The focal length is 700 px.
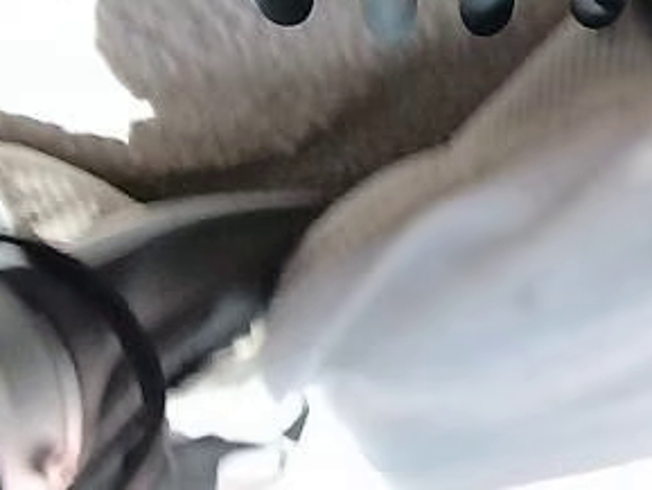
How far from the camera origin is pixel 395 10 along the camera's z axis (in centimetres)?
17.2

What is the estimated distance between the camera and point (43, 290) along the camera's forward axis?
0.594 feet

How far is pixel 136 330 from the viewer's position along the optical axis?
204mm

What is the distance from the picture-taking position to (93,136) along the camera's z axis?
30.8 centimetres

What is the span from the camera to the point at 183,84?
28.2cm

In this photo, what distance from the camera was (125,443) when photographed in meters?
0.193

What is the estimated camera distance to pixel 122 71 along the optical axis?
28.3cm
